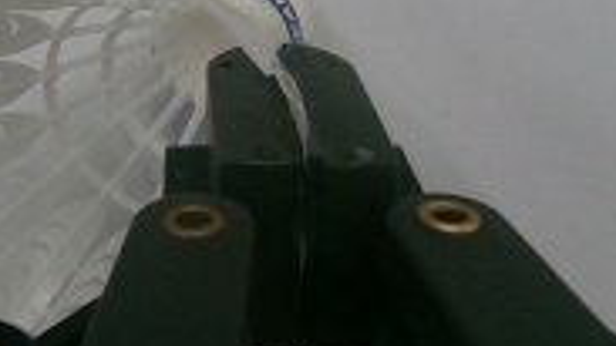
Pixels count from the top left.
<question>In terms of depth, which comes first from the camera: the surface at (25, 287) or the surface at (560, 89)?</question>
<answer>The surface at (25, 287)</answer>
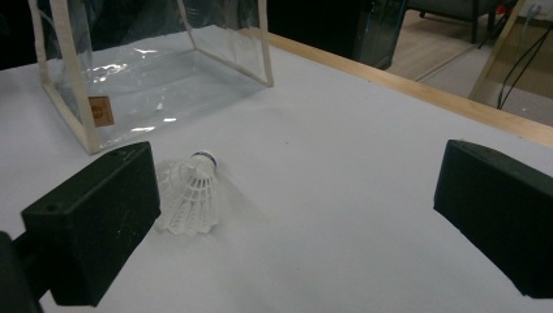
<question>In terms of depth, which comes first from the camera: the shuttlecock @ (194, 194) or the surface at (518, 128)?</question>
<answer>The shuttlecock @ (194, 194)</answer>
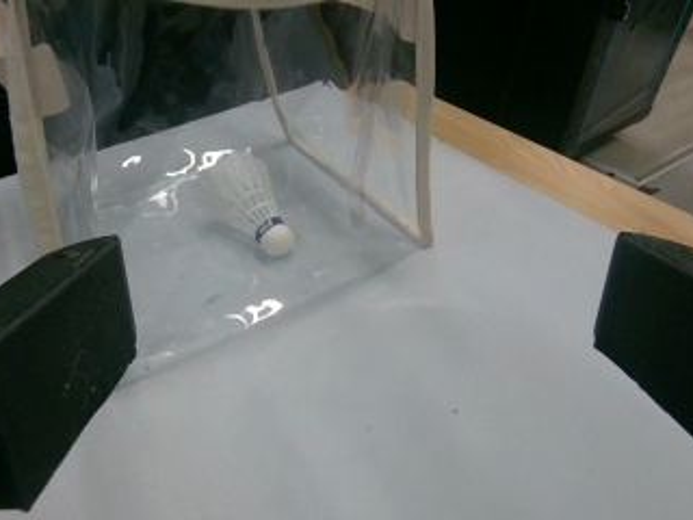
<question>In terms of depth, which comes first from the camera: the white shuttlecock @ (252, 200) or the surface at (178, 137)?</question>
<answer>The white shuttlecock @ (252, 200)</answer>
